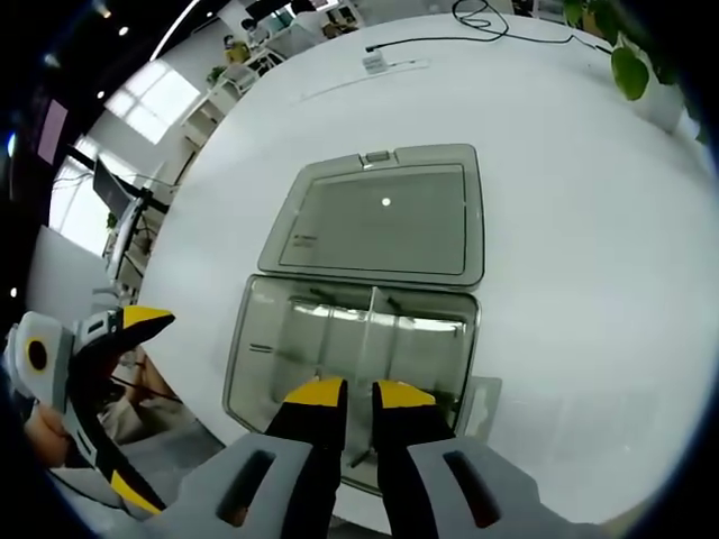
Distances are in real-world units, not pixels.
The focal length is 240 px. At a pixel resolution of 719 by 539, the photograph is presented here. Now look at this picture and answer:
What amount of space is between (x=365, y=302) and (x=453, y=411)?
0.318ft

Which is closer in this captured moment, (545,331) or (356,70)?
(545,331)

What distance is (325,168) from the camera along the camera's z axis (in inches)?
8.19

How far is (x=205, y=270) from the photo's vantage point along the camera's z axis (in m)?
0.30

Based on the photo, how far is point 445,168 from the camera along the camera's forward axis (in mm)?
161

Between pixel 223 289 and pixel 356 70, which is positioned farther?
pixel 356 70

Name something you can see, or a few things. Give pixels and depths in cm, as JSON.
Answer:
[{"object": "box", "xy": [249, 338], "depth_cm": 17.1}, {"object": "table", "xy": [562, 282], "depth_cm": 12.0}]

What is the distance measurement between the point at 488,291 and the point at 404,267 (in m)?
0.06

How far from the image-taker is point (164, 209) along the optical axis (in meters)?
0.69

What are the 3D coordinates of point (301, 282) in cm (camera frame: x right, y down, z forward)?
(-4.2, 0.6, 16.5)

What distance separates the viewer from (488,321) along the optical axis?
13.8 centimetres

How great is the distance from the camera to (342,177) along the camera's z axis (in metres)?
0.20

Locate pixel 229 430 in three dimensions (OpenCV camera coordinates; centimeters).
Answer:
(-14.5, 17.4, 19.2)

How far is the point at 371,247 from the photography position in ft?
0.52

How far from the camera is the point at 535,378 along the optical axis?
0.362 ft

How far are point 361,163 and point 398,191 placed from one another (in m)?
0.05

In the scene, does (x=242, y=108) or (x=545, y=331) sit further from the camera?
(x=242, y=108)

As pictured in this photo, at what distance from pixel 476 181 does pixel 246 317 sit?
195mm
